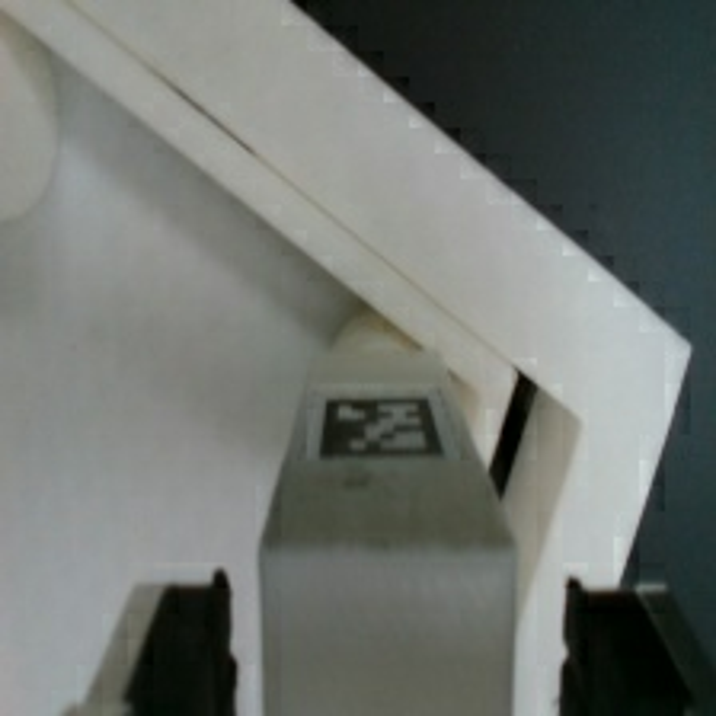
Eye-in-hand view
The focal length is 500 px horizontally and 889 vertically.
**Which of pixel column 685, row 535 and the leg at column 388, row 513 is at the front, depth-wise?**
the leg at column 388, row 513

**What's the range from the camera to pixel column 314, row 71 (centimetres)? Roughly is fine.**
roughly 12 centimetres

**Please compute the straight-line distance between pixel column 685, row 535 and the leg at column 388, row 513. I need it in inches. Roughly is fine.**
roughly 5 inches

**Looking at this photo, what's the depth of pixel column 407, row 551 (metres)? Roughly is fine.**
roughly 0.07 metres

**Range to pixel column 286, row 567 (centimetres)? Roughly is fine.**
roughly 7 centimetres

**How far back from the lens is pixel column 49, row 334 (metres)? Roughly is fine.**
roughly 0.15 metres

